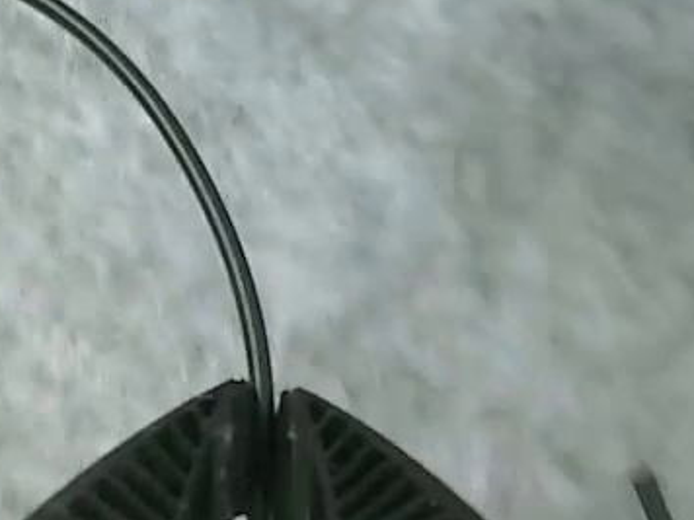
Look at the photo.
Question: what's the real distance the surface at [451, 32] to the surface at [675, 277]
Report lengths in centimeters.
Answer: Around 7.2 centimeters

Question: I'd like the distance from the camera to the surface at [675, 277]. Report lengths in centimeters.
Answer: Around 19.1 centimeters

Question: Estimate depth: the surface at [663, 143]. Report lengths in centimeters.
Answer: Around 18.2 centimeters

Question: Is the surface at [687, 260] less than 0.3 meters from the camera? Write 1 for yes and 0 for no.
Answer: 1

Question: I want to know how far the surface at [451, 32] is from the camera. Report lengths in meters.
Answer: Around 0.173 meters

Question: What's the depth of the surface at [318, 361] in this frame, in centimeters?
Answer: Around 19.3 centimeters

